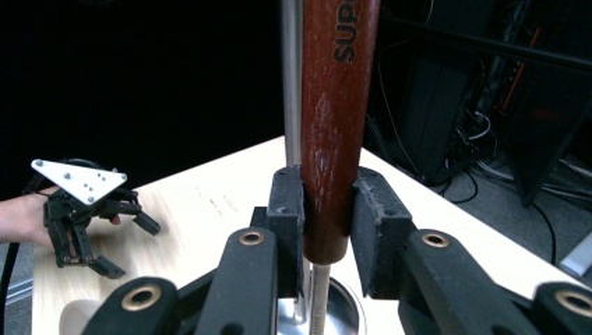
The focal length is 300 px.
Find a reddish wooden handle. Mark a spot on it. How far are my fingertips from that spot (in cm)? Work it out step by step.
Where the fingertips would meet: at (319, 185), depth ~ 11.2 cm
Reddish wooden handle: at (339, 20), depth ~ 6.8 cm
Ahead = object depth - fingertip depth = 6.8 - 11.2 = -4.4 cm
Right of the fingertips ~ 0.1 cm
Down from the fingertips ~ -4.0 cm
Total distance = sqrt(ahead**2 + right**2 + down**2) = sqrt((-4.4)**2 + 0.1**2 + (-4.0)**2) = 5.9 cm
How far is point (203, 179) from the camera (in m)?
0.582
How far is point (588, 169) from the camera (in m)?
1.680
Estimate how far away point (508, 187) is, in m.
1.600
